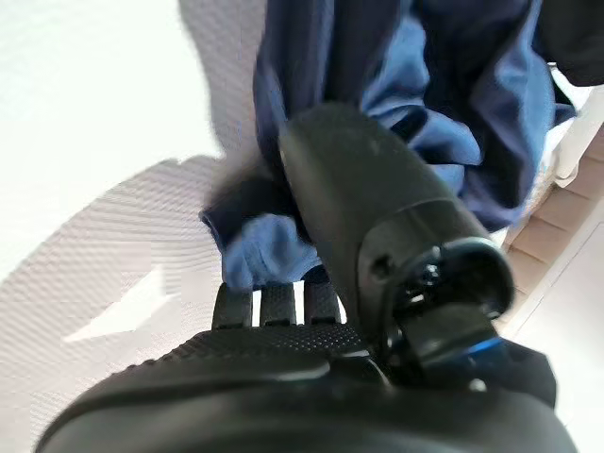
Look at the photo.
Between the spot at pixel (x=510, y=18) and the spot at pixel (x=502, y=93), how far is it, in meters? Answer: approx 0.03 m
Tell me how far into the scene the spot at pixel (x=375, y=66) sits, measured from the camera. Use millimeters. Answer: Depth: 89 mm.
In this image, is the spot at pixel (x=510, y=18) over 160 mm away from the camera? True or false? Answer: false
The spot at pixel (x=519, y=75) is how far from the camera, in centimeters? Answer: Depth: 10 cm.
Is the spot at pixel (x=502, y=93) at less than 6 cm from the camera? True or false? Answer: false
